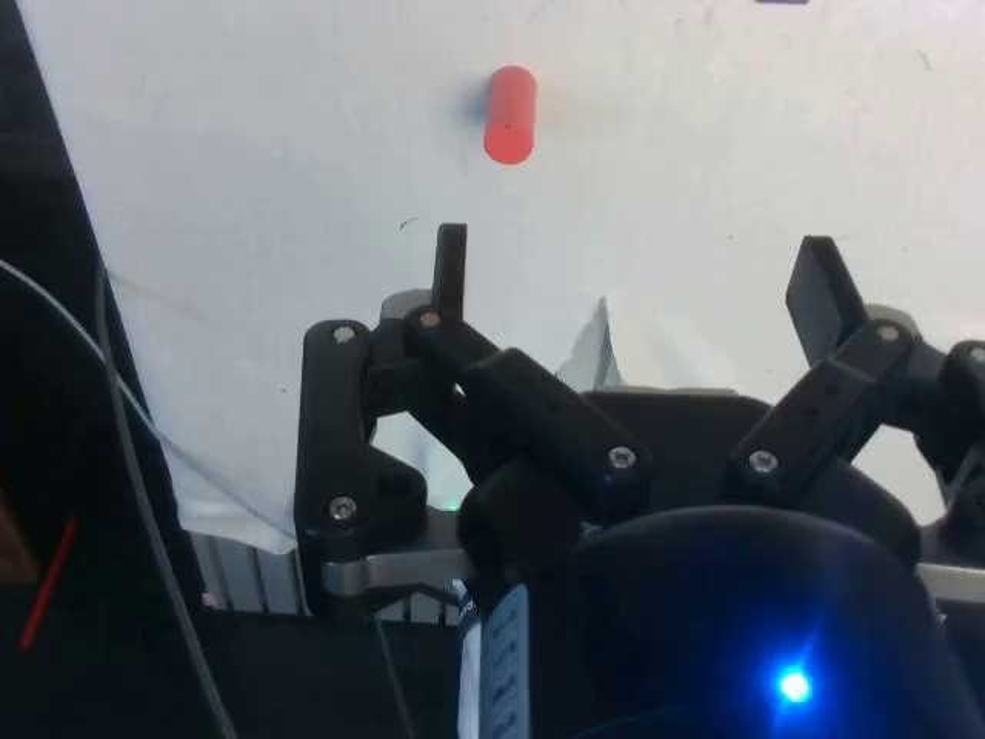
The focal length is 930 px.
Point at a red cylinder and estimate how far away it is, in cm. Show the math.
Location: (511, 108)
Opposite edges: (486, 113), (534, 116)
Span in the image = sqrt((534 - 486)^2 + (116 - 113)^2) = 48 px
Real span: about 2.7 cm
Depth = focal length * real span / span in the image = 930 * 2.7 / 48 = 52.3 cm
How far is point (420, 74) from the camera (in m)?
0.571
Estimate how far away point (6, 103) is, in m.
1.370
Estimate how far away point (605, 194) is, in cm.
62.8
